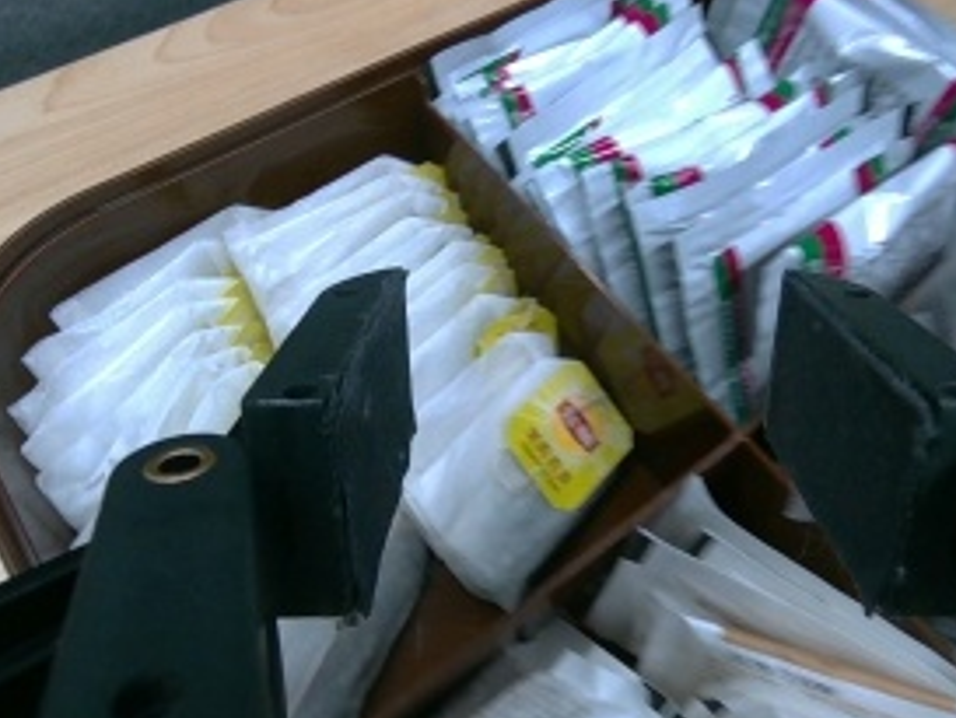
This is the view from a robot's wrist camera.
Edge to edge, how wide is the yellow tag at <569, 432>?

1.1 in

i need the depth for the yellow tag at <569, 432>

7.5 in

